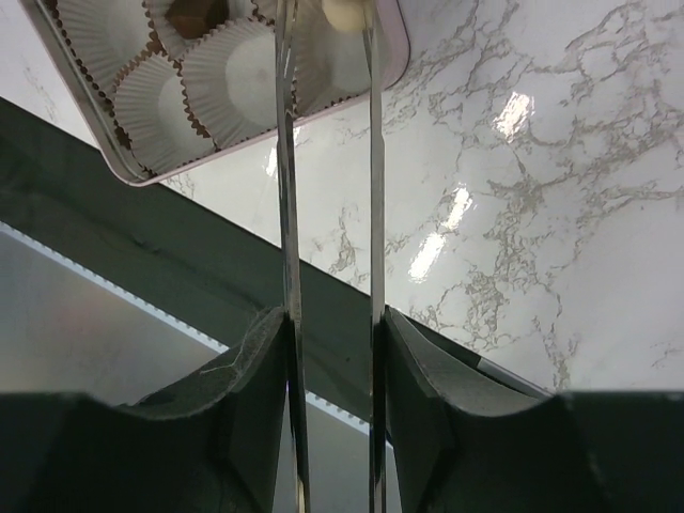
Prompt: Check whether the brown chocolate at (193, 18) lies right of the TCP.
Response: No.

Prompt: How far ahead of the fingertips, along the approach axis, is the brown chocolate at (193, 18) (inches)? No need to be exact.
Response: I'd say 6in.

